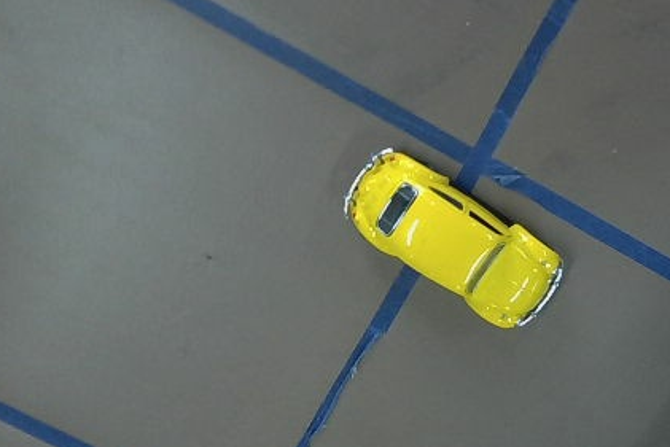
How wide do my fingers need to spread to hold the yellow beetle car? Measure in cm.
Around 4.4 cm.

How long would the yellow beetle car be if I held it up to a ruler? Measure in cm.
Around 11.4 cm.

